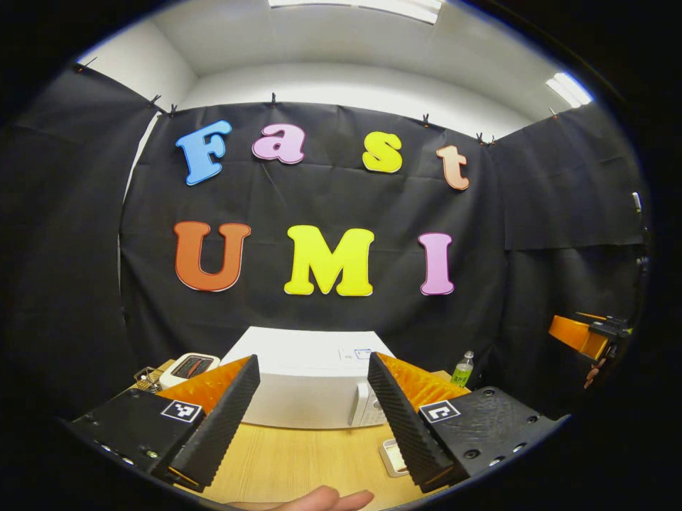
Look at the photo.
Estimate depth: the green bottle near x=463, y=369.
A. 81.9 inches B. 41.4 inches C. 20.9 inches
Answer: C.
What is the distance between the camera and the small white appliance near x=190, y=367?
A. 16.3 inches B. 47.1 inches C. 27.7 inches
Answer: A.
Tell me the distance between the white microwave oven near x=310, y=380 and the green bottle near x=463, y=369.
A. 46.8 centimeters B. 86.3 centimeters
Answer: A.
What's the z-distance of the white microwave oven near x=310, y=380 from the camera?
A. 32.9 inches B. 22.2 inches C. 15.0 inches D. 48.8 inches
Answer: C.
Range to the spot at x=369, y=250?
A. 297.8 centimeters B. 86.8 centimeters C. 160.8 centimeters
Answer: B.
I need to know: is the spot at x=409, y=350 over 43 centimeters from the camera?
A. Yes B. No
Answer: A.
